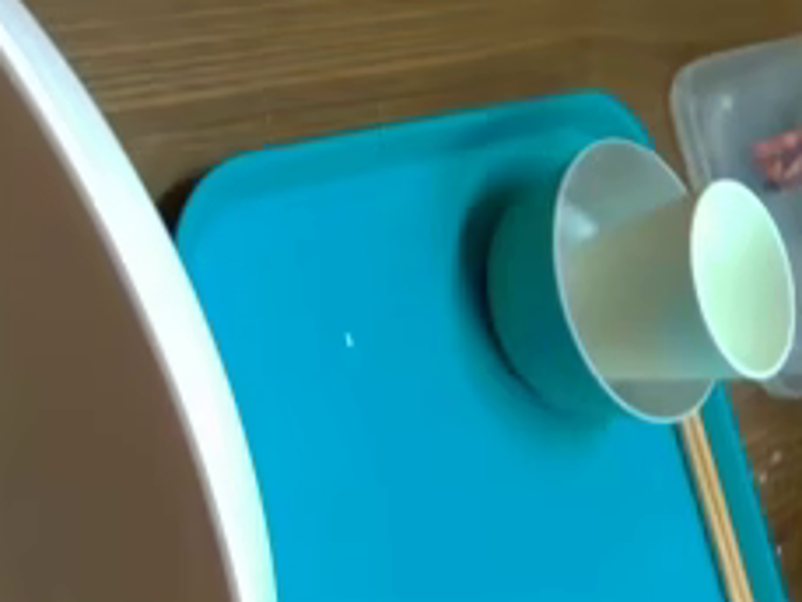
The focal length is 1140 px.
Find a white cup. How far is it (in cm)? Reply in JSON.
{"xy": [677, 278], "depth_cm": 41.7}
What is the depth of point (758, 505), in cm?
55.8
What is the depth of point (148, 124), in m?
0.388
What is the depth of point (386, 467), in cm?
42.5
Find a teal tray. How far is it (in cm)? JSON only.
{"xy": [499, 589], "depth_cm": 45.3}
